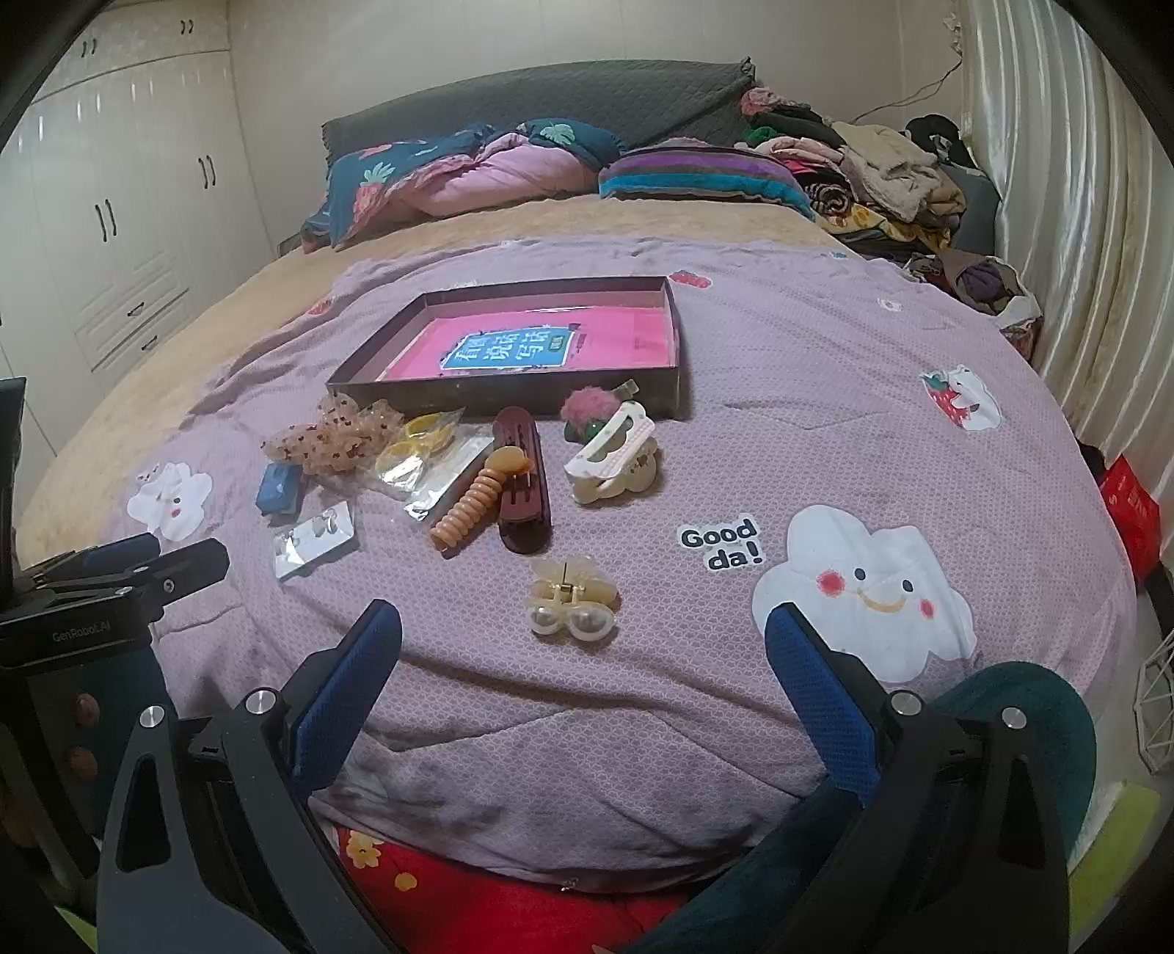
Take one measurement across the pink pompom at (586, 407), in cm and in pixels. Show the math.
Physical span: about 4.1 cm
Edges: (561, 417), (616, 396)
Span in the image = sqrt((616 - 561)^2 + (417 - 396)^2) = 59 px
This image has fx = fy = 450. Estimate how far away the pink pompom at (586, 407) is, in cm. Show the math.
Distance from the camera = focal length * physical span / span in the image = 450 * 4.1 / 59 = 31.3 cm
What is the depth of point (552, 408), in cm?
33.8
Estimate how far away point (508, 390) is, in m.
0.331
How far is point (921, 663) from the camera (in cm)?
17.9
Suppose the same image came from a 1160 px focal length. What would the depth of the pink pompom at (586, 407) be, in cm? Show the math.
Distance from the camera = focal length * physical span / span in the image = 1160 * 4.1 / 59 = 80.6 cm
